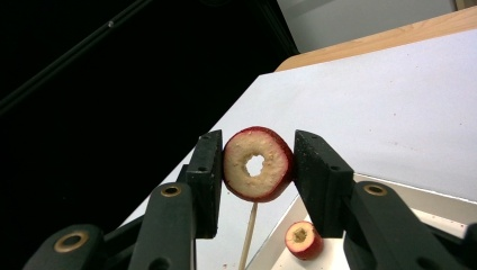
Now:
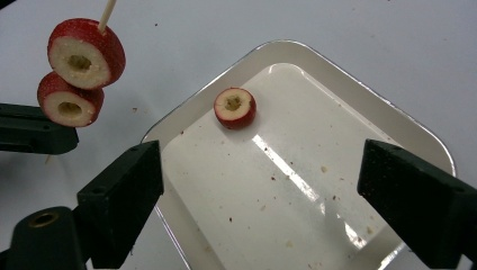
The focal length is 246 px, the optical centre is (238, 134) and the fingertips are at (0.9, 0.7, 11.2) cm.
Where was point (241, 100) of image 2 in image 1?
[305, 230]
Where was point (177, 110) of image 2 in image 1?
[258, 255]
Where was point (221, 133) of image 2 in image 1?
[299, 267]
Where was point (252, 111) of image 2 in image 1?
[318, 239]
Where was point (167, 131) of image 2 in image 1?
out of view
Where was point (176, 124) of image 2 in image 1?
[260, 269]
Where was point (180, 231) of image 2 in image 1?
out of view
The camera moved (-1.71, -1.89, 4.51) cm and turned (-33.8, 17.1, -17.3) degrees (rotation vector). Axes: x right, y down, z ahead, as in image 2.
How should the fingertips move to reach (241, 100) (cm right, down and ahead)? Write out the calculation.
In image 1: (305, 230)
Lens distortion: small
Without the rotation = (305, 230) rotated by (33.8, -17.1, 17.3) degrees = (220, 84)
Disparity in x = 220 - 241 = -21 px
Pixels from centre = 220 - 238 = -18 px
Depth = (focal length * move right - pixels from centre * move ahead) / disparity = (246 * (-1.71) - (-18) * 4.51) / (-21) = (-420.66 - (-81.18)) / (-21) = -339.48 / (-21) = 16.2 cm
Right of the camera = (x - centre x) * depth / focal length = (241 - 238) * 16.2 / 246 = 0.2 cm
Down from the camera = (y - centre y) * depth / focal length = (100 - 134) * 16.2 / 246 = -2.2 cm
Offset = (right, down, depth) - fingertips = (0.2, -2.2, 16.2) - (0.9, 0.7, 11.2) = (-0.7, -2.9, 5.0) cm
Between the fingers? no
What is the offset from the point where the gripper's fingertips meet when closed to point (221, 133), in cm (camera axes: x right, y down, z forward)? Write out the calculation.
In image 1: (299, 267)
Lens distortion: small, but the shift is too small to rely on once the turn is undone
Estimated depth ≈ 18.0 cm
Right of the camera = (x - centre x) * depth / focal length = (221 - 238) * 18.0 / 246 = -1.2 cm
Down from the camera = (y - centre y) * depth / focal length = (133 - 134) * 18.0 / 246 = -0.1 cm
Offset = (right, down, depth) - fingertips = (-1.2, -0.1, 18.0) - (0.9, 0.7, 11.2) = (-2.1, -0.8, 6.8) cm
Between the fingers? no
